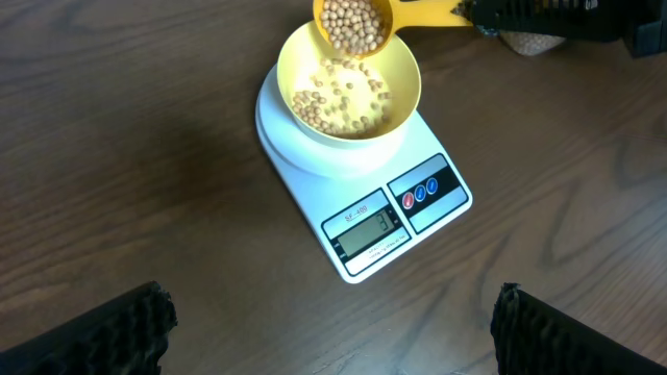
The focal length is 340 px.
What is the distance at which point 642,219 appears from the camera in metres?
0.37

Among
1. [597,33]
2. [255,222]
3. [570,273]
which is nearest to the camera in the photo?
[597,33]

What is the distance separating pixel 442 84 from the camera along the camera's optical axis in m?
0.39

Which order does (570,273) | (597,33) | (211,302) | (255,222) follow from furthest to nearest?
(570,273) > (255,222) > (211,302) > (597,33)

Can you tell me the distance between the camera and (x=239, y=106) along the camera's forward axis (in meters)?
0.35

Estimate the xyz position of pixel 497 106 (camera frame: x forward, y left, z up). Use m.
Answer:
(0.386, -0.184, 0.093)

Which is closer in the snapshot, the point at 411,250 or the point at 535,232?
the point at 411,250

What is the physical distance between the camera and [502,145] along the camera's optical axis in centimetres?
37.2

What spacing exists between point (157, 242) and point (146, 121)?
12.1 centimetres

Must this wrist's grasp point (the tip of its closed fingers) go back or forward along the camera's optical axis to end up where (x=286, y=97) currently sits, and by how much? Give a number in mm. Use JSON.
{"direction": "forward", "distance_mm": 176}

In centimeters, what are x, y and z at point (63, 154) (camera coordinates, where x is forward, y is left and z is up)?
(31.0, 25.3, 3.1)

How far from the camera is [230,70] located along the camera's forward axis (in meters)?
0.36

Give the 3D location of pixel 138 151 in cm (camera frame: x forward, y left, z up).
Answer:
(32.0, 18.9, 3.4)

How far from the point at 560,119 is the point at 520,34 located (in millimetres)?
108

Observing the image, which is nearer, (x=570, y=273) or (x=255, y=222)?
(x=255, y=222)

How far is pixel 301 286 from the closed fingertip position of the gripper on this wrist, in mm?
217

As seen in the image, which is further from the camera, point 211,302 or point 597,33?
point 211,302

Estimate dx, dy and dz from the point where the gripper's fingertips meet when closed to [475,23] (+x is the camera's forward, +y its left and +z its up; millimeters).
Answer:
(121, -90, 139)

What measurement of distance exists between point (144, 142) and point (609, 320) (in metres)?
0.49

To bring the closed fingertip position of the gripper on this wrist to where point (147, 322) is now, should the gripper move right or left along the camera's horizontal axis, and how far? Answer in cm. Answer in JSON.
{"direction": "left", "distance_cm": 4.7}

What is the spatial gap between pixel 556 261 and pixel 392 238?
0.18 meters

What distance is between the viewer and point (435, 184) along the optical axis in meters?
0.33

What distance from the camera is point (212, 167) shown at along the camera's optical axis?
1.064ft

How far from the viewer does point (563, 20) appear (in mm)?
198

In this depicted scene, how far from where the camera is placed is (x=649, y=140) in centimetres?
40.0

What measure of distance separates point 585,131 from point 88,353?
0.48 metres

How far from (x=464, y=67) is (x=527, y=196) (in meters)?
0.17
